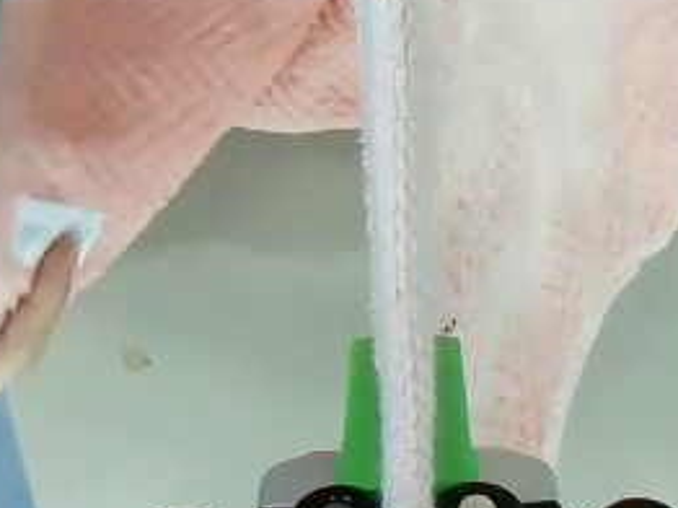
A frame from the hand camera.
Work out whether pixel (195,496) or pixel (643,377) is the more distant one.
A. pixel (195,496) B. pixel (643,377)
A

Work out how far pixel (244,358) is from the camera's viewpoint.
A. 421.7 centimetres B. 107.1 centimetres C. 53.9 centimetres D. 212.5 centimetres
C

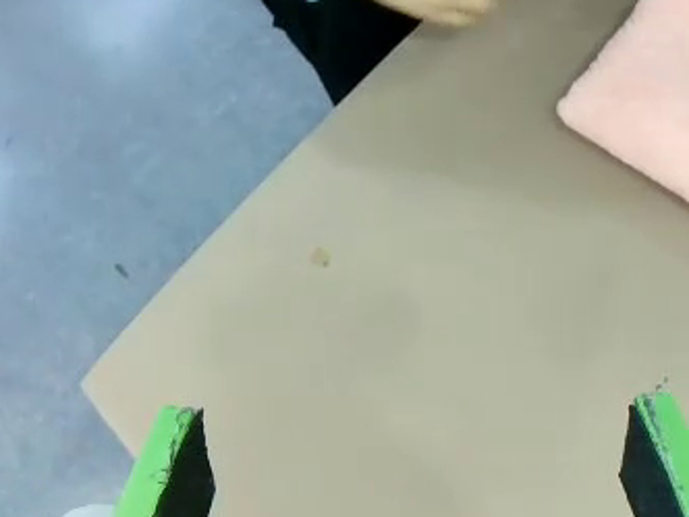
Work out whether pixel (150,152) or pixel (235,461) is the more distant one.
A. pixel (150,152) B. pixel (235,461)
A

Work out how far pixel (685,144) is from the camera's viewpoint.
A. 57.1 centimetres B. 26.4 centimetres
A

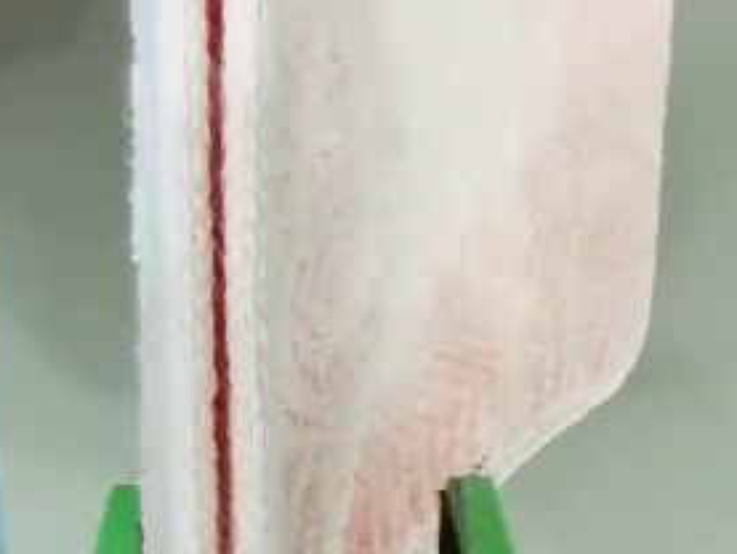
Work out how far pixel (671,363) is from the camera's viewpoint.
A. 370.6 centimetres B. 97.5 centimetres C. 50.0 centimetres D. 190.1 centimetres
C

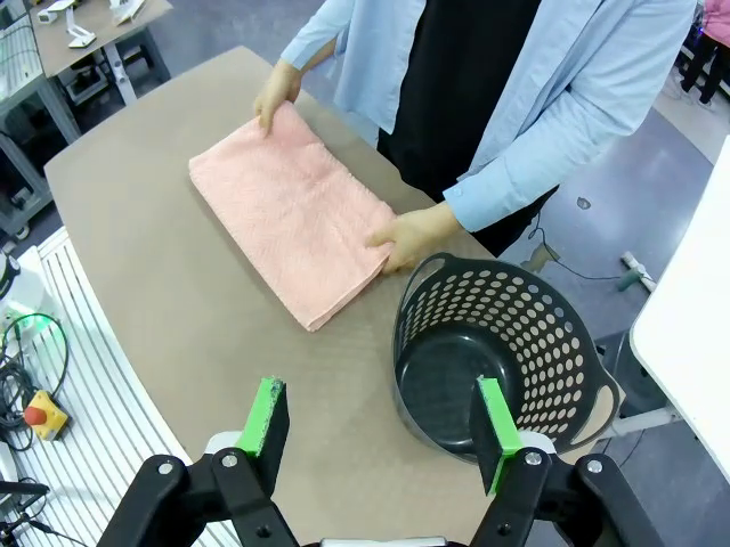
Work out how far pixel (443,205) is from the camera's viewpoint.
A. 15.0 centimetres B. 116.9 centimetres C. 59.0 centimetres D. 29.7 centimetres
C

